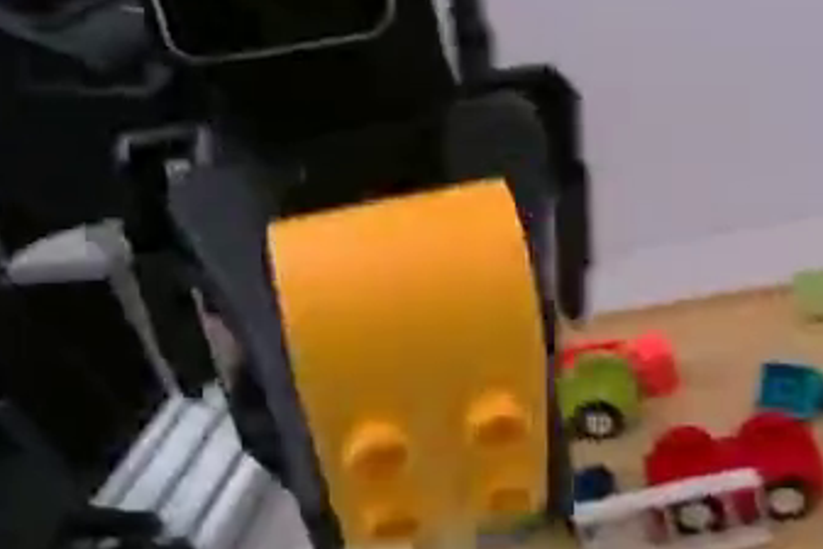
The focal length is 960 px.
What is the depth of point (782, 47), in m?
0.731
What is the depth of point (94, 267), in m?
1.223
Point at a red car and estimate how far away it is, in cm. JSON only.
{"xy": [772, 442], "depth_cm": 52.3}
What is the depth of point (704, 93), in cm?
76.2
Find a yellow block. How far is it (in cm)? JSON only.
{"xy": [409, 294], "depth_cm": 11.8}
